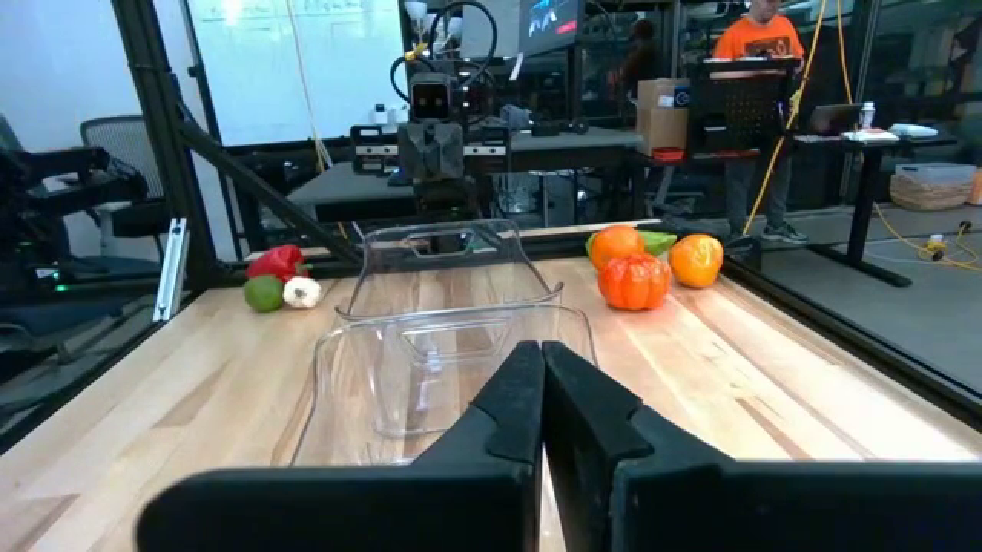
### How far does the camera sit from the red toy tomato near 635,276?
56.4 centimetres

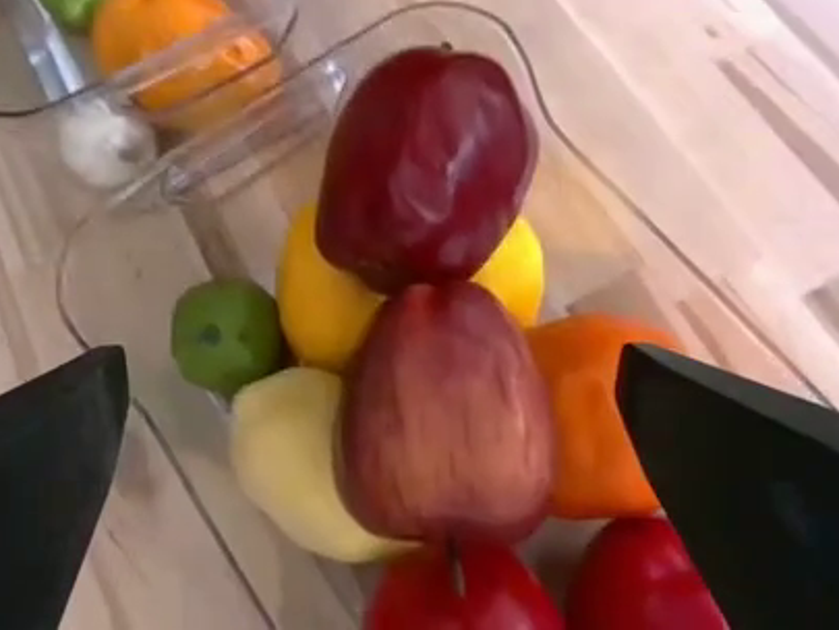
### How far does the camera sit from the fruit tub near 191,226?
32.5 centimetres

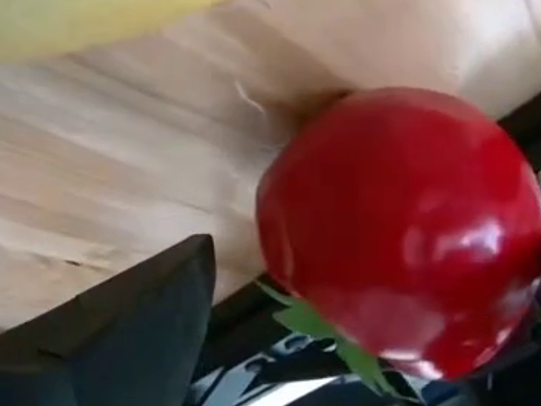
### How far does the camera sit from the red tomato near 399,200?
9.6 centimetres

